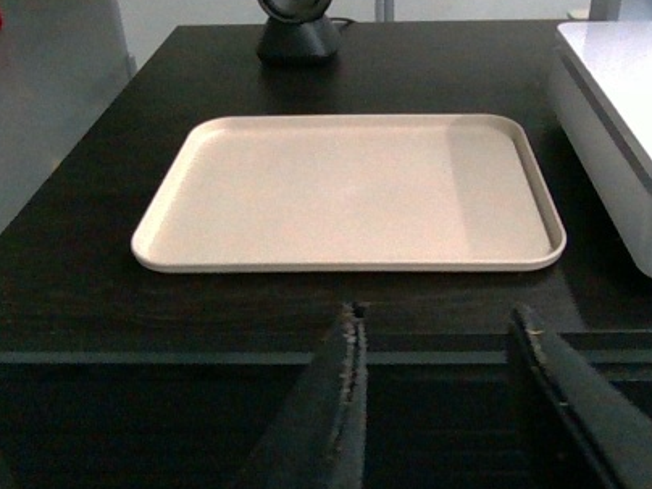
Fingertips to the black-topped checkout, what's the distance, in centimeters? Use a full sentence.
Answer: The distance separating the black-topped checkout from the fingertips is 37.1 centimeters.
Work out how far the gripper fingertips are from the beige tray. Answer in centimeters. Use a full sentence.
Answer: The separation between the fingertips and the beige tray measures 42.2 centimeters.
